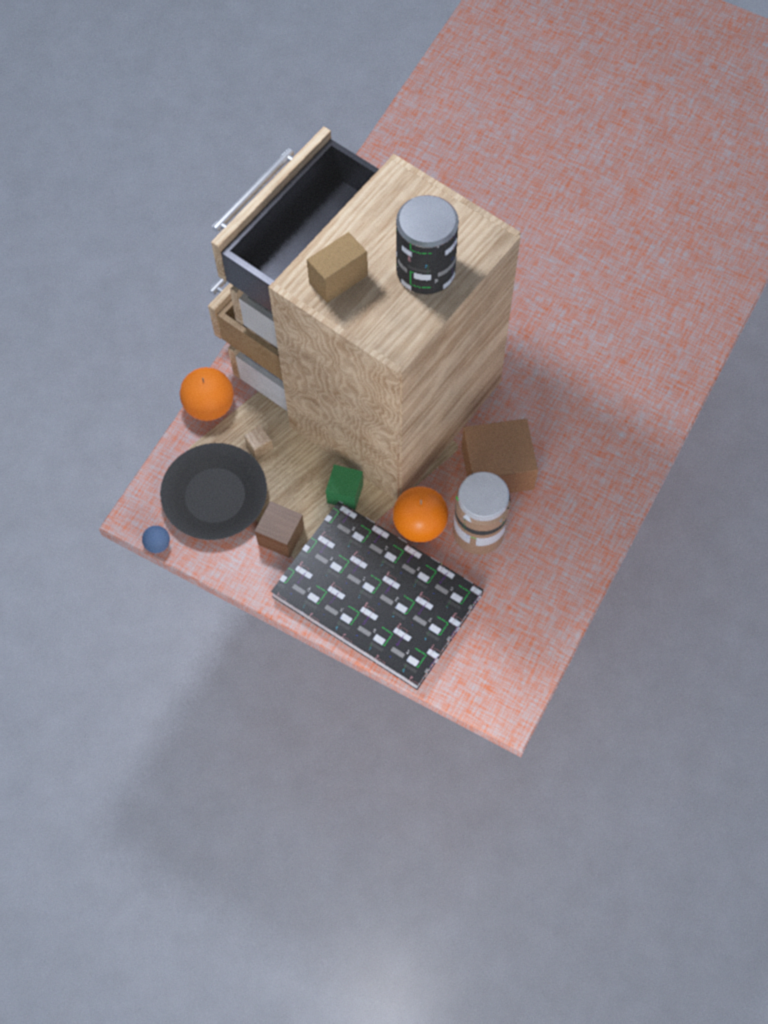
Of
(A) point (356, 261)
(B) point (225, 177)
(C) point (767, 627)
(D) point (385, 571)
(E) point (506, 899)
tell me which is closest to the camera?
(A) point (356, 261)

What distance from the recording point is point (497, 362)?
6.659ft

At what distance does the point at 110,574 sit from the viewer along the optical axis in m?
2.71

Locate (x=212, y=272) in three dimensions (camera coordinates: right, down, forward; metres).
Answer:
(-0.366, -0.511, 2.985)

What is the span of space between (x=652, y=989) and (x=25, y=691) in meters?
1.25

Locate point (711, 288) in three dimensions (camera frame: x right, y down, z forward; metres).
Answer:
(0.509, -0.348, 2.177)

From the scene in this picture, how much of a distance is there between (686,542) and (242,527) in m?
1.07

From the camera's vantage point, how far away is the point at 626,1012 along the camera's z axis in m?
2.38

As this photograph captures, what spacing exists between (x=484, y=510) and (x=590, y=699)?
833mm

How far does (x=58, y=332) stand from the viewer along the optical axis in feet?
9.61

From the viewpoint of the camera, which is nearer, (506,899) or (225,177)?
(506,899)

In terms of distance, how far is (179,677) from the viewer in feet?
8.60

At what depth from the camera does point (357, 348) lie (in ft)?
5.61

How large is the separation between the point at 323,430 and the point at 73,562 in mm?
907

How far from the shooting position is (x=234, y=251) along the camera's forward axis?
1.80 metres

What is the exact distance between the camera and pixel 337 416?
1.93 metres

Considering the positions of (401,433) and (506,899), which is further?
(506,899)
